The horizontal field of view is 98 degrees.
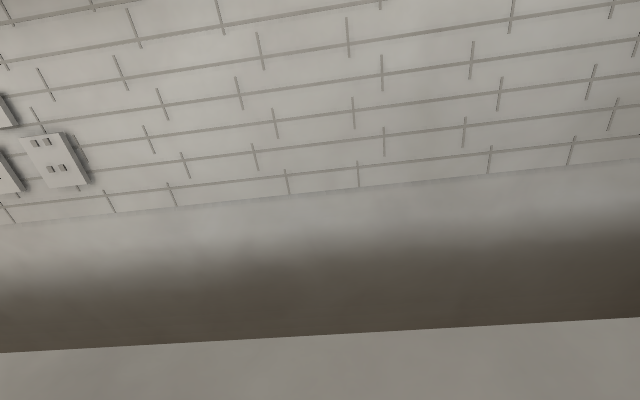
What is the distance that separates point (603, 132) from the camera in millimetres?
759

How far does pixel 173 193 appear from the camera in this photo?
0.895 meters

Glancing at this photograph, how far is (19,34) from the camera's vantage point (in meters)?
0.700

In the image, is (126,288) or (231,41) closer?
(231,41)

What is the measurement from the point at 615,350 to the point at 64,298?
1.670 metres

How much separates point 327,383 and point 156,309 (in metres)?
1.077

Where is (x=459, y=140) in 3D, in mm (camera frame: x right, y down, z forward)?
(394, -168, 783)

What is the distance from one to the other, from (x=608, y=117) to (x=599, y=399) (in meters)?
0.761

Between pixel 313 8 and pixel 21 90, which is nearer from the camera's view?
pixel 313 8

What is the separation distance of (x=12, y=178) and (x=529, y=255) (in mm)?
1713

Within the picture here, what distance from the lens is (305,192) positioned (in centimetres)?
87.6

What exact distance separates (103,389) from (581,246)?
133.0cm

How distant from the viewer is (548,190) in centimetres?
85.6

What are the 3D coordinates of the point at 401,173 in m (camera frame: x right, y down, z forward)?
(0.245, -0.080, 0.835)

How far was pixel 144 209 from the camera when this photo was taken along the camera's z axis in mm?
927

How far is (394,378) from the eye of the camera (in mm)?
370

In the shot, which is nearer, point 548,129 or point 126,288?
point 548,129

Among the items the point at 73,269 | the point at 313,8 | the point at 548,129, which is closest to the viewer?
the point at 313,8

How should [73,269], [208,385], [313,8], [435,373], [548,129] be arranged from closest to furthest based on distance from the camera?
[435,373]
[208,385]
[313,8]
[548,129]
[73,269]

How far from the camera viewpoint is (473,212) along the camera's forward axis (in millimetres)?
901

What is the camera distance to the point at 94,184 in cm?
89.0

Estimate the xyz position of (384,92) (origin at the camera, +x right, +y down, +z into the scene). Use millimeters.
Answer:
(170, -283, 732)

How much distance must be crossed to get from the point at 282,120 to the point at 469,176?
583 millimetres
